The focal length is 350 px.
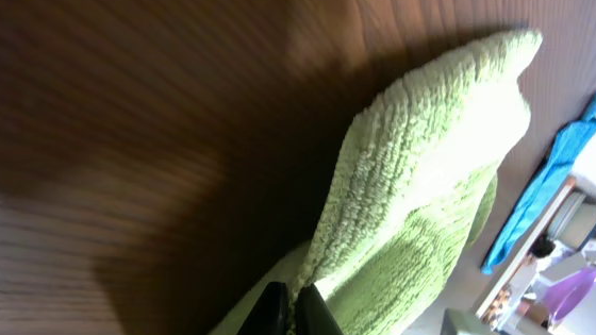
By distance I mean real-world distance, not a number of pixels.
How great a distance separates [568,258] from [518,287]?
18.8 centimetres

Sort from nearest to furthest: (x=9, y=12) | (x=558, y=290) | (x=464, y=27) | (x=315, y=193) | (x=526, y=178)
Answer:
(x=9, y=12) → (x=315, y=193) → (x=464, y=27) → (x=526, y=178) → (x=558, y=290)

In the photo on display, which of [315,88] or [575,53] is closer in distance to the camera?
[315,88]

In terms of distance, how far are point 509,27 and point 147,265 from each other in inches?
9.48

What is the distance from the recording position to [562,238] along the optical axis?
1186 mm

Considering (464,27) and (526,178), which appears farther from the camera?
(526,178)

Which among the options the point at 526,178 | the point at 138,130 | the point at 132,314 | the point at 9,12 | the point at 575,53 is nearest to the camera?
the point at 9,12

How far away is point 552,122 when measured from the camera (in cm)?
46.2

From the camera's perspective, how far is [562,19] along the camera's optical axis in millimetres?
281

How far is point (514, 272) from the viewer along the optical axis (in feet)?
3.966

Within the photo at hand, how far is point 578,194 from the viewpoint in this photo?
1.172m

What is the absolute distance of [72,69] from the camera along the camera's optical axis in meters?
0.073

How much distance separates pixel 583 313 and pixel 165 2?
321.1cm

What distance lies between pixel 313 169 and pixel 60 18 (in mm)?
103

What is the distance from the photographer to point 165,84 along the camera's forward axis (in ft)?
0.290

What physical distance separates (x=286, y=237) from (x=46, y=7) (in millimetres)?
123

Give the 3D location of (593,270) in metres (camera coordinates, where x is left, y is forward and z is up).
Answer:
(-1.260, 1.489, -0.442)

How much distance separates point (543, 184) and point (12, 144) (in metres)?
0.735

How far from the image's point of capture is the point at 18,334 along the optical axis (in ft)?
0.305

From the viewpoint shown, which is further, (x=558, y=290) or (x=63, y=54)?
(x=558, y=290)

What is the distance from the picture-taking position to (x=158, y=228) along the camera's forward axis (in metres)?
0.108

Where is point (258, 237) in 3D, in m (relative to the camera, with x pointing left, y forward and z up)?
(0.017, 0.146, -0.030)

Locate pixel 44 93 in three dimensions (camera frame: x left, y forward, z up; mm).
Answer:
(54, 71, 16)
